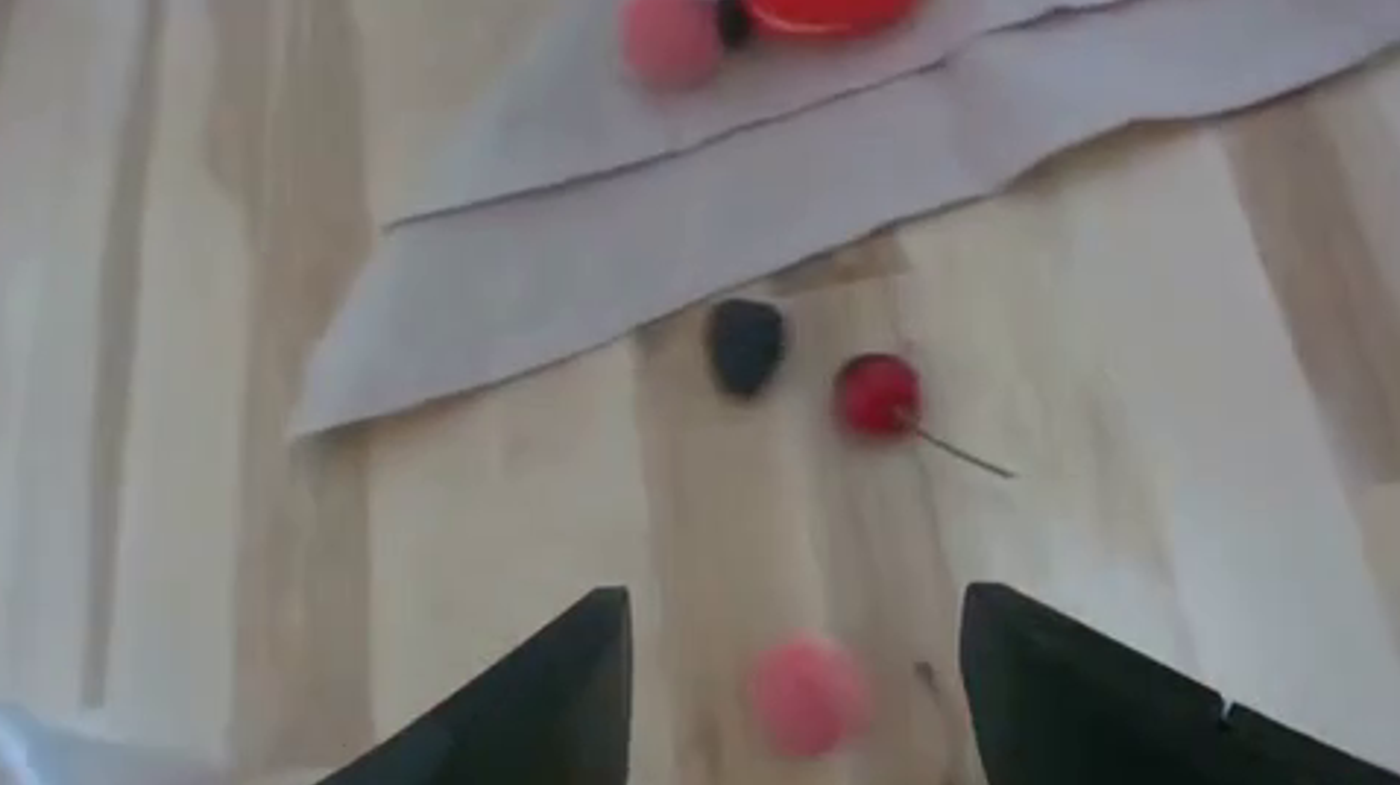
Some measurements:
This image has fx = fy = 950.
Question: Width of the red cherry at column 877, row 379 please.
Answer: about 2.2 centimeters

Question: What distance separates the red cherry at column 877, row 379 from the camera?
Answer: about 25.1 centimeters

